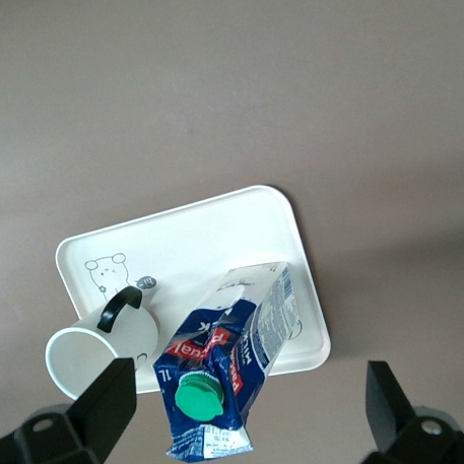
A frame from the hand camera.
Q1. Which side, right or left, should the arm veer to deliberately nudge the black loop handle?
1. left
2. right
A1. 1

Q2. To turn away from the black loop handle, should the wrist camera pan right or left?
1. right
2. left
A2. 1

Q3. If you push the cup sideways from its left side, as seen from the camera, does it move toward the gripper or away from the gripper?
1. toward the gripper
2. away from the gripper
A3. 1

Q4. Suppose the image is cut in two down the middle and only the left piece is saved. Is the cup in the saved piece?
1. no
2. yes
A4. 2

